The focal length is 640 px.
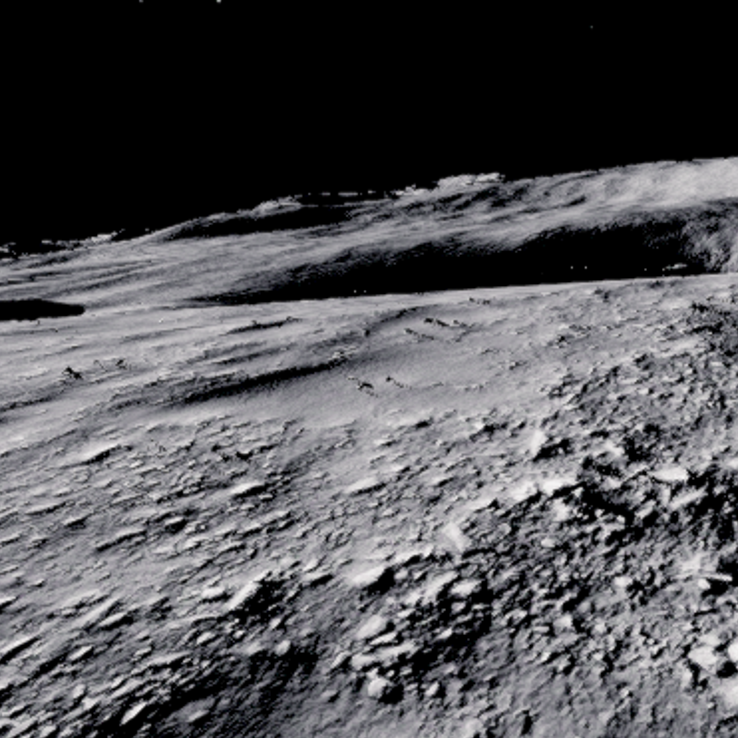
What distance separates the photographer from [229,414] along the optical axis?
2.78m

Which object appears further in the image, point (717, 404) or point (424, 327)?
point (424, 327)

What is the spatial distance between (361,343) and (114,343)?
7.79 feet

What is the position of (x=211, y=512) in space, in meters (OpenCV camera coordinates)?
(-0.41, 0.37, 1.84)

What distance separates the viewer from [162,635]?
4.35 feet

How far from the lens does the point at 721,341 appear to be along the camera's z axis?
2.74 m

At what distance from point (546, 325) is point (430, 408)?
1537 mm

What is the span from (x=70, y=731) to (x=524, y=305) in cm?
385

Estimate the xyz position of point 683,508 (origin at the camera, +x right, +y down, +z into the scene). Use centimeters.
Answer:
(72, 31, 141)

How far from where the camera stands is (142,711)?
1135mm

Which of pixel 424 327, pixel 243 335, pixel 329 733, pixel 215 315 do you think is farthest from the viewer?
pixel 215 315

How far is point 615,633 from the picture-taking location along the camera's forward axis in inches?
42.4

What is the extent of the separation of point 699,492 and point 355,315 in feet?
12.5

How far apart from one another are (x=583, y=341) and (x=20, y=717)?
8.67ft

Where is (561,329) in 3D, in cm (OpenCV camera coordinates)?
(110, -23, 349)

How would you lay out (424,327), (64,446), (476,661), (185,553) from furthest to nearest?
(424,327) > (64,446) > (185,553) > (476,661)

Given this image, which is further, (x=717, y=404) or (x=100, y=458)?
(x=100, y=458)

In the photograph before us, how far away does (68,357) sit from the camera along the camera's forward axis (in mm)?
4917

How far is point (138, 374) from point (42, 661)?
108 inches

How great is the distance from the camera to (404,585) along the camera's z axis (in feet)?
4.37

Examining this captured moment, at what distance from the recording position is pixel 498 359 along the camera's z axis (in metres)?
3.03

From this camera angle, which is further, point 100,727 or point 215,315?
point 215,315

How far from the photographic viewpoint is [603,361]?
2713 millimetres
